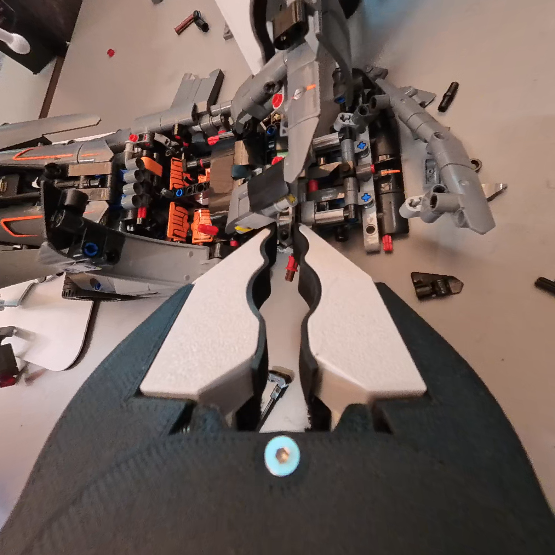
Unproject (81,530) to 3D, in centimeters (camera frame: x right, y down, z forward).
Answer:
(-2.8, 3.6, 4.5)

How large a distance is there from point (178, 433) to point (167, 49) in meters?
0.346

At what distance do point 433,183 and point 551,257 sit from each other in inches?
2.48

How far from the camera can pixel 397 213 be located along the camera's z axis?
152mm

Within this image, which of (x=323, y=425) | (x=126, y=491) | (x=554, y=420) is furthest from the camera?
(x=323, y=425)

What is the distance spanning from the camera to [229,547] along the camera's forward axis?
0.043 meters

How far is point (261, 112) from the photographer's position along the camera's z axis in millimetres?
136

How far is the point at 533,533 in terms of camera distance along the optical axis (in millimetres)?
46

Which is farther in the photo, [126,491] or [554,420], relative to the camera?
[554,420]

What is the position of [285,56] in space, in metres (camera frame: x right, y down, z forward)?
(0.003, -0.092, 0.111)

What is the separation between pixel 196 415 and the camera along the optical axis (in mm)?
61

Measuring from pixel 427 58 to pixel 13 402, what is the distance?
0.435 metres

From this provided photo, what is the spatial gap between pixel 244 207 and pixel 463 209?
8.9 centimetres

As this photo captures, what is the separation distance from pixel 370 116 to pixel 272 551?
0.578 ft

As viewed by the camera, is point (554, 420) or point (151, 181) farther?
point (151, 181)

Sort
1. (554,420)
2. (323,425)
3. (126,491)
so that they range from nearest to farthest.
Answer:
(126,491) → (554,420) → (323,425)

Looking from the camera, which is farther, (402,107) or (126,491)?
(402,107)

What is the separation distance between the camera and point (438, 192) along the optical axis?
11.1cm

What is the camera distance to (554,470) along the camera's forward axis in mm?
121

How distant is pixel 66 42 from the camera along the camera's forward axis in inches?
13.84

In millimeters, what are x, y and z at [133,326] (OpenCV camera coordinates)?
(-113, 37, 233)

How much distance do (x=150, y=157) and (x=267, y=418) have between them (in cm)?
17.9

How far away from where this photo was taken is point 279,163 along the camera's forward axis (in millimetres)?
111
